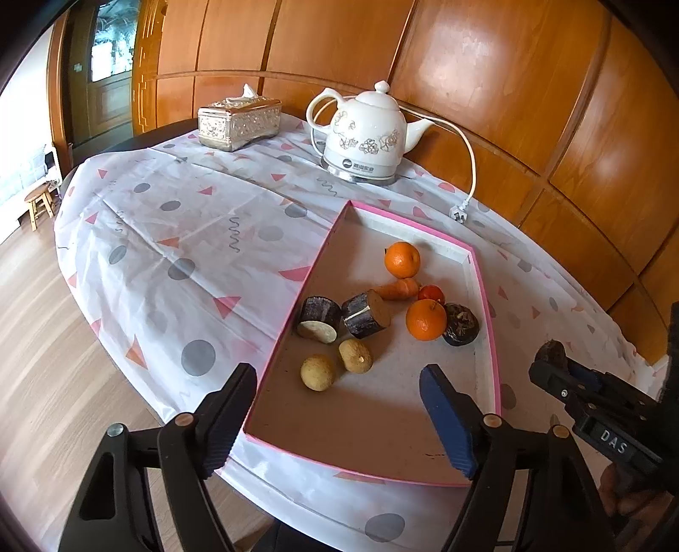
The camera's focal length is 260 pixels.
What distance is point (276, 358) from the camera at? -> That's 0.181 m.
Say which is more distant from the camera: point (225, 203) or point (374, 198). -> Point (374, 198) is further away.
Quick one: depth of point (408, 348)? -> Looks like 0.229 m.
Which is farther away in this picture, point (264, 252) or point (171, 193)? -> Point (171, 193) lies farther out.
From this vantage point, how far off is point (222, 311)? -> Estimated at 0.212 m.
